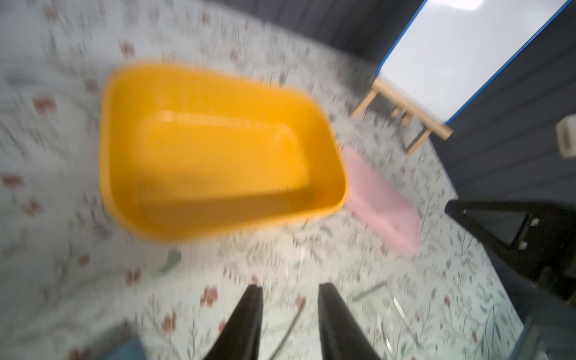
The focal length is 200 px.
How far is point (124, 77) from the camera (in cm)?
17.2
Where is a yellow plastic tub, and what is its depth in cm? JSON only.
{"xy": [220, 156], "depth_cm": 25.5}
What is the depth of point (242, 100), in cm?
25.8
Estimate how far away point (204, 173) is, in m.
0.236
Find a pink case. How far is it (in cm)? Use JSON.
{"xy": [379, 205], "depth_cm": 34.0}
